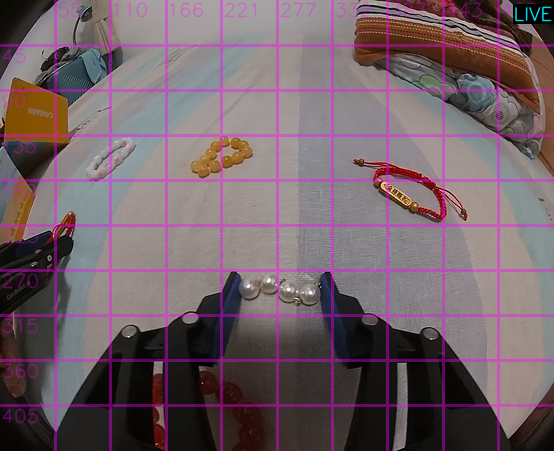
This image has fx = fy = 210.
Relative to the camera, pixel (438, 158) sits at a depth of 199 millimeters.
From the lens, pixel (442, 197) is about 152 millimeters away.
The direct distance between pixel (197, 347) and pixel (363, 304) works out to 89 millimeters.
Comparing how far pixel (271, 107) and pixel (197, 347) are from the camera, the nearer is pixel (197, 347).
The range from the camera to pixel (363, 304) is 109 millimeters.
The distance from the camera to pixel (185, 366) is 51 millimeters.
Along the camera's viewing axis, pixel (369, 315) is 77 millimeters out.
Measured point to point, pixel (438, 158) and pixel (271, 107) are 224 millimeters apart.
